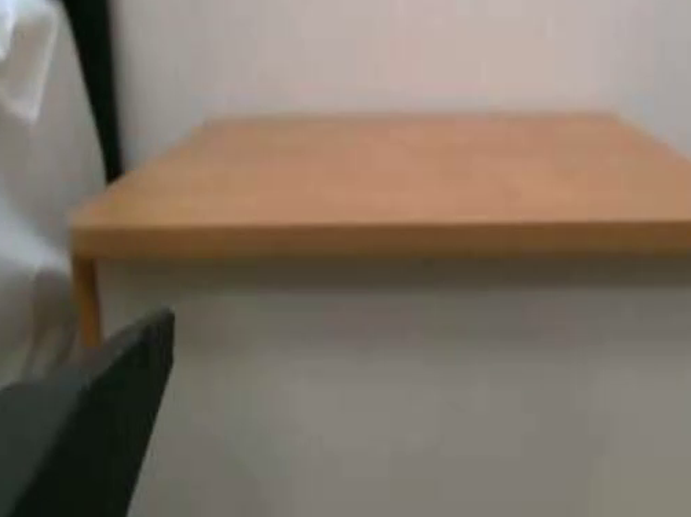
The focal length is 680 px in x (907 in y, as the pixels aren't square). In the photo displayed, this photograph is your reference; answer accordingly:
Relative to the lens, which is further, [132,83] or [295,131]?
[132,83]

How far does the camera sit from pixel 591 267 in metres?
0.356

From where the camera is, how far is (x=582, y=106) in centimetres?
66.9

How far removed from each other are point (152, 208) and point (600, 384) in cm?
26.3

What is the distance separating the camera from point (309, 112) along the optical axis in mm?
694

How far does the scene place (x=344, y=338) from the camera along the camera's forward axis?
0.378 m

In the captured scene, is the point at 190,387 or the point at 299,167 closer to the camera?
the point at 190,387

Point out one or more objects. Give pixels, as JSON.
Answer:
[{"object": "table", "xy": [426, 176]}]

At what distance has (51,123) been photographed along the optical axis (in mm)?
501

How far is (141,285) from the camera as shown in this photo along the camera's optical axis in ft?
1.245

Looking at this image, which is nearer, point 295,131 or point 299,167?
point 299,167

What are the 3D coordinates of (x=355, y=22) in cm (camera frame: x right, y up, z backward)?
(1.1, 17.2, -67.0)

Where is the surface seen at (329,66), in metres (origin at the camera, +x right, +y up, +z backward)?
(-0.014, 0.142, -0.680)

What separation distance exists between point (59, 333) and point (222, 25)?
293mm

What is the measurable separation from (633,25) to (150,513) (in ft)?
1.789

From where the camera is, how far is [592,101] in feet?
2.190

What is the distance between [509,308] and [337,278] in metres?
0.095

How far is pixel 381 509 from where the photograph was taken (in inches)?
15.74
